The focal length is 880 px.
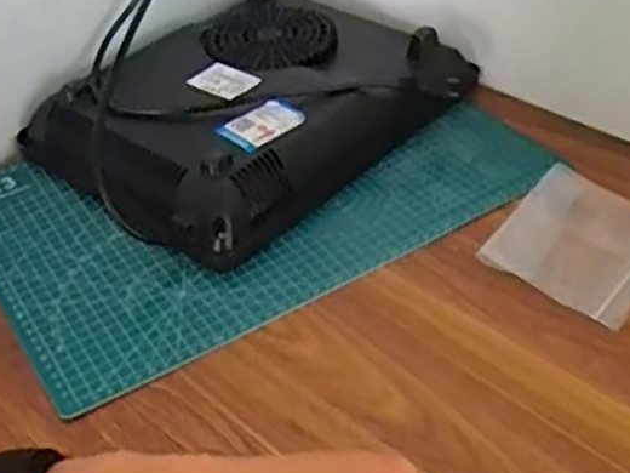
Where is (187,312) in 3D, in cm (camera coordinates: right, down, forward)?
(-9.1, 5.4, 62.8)

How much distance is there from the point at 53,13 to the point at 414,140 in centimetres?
32.5

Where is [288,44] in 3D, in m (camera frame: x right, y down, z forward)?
(-0.024, -0.178, 0.813)

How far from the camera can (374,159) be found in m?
0.767

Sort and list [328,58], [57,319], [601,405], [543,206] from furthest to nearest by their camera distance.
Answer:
[328,58] → [543,206] → [57,319] → [601,405]

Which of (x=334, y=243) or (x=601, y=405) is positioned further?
(x=334, y=243)

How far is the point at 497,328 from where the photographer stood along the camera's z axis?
611mm

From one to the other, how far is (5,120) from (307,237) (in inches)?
11.69

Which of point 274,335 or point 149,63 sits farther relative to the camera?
point 149,63

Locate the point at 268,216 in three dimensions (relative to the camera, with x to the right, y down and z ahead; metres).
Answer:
(-0.036, -0.015, 0.682)

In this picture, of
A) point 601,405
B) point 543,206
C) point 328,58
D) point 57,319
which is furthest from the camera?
point 328,58

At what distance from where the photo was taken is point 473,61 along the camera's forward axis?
83.0 centimetres

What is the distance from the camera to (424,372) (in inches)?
22.81

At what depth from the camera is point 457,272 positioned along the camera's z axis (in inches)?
25.72

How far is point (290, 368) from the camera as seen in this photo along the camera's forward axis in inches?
23.07

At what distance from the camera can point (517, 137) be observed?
77.0cm

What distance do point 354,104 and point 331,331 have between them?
23.1 centimetres

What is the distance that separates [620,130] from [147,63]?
0.434 meters

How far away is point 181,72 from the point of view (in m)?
0.829

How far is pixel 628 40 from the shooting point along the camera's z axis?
0.761 m

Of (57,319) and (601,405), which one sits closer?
(601,405)

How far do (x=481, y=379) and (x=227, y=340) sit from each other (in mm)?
171

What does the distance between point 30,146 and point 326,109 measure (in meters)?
0.266
